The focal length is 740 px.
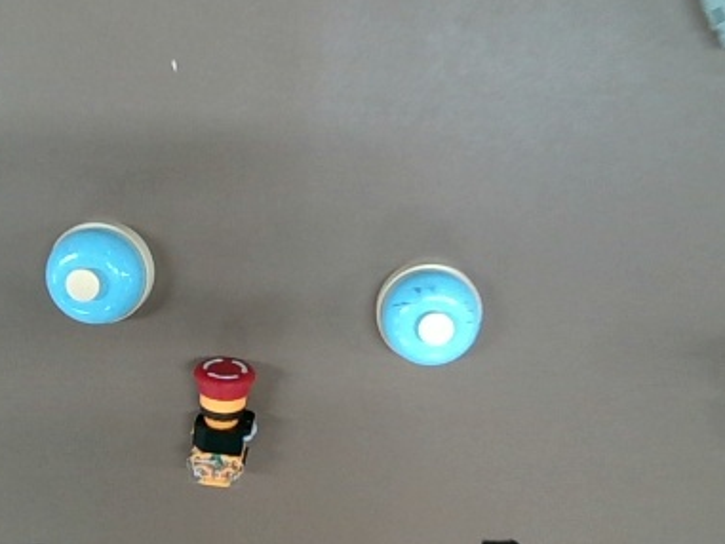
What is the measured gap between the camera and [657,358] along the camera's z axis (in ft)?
1.57

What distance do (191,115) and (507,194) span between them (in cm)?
19.6

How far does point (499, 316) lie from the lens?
47.0 centimetres

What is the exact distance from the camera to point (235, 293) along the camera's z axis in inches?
18.19

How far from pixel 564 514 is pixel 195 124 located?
0.35 meters

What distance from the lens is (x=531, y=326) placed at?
0.47 meters

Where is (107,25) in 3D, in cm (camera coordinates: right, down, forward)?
(-15.0, -14.5, 42.5)

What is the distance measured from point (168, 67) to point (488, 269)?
0.750 ft

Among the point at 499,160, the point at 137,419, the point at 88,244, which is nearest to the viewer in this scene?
the point at 88,244

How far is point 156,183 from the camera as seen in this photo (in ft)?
1.46

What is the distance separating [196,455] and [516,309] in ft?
0.72

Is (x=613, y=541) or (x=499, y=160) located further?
(x=613, y=541)

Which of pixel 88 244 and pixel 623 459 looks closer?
pixel 88 244

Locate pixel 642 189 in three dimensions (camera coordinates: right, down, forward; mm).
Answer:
(168, -50, 455)

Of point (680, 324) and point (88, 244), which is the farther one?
point (680, 324)

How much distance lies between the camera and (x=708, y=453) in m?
0.49

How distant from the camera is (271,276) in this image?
460 millimetres

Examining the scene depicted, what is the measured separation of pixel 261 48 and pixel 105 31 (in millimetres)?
93

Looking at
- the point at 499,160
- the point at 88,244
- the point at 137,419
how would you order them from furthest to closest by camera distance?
the point at 137,419, the point at 499,160, the point at 88,244

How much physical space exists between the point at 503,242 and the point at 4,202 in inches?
12.22

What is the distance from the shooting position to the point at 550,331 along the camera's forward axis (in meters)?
0.47

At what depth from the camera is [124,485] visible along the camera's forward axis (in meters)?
0.49

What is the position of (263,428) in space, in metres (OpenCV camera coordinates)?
(-0.066, 0.104, 0.482)
